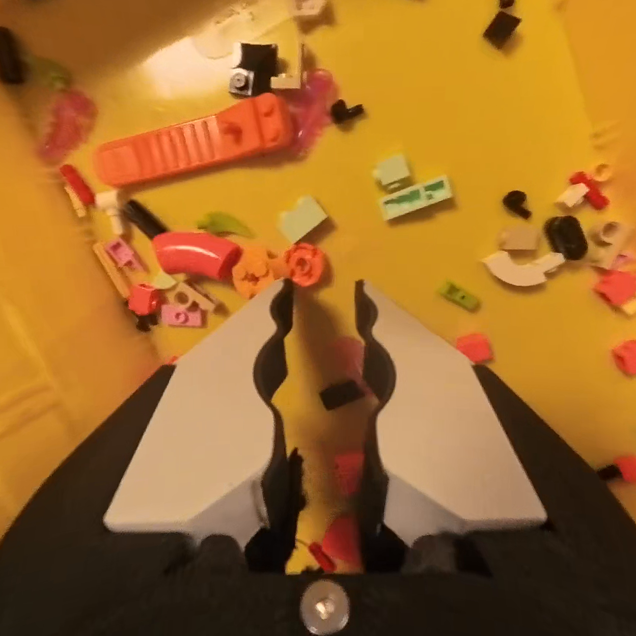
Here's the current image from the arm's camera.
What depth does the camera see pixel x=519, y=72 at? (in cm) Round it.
14 centimeters
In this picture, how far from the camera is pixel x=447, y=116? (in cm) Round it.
14 centimeters
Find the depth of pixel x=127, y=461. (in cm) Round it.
7 centimeters
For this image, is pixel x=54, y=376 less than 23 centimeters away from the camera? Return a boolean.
true
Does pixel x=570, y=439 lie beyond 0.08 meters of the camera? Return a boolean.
true
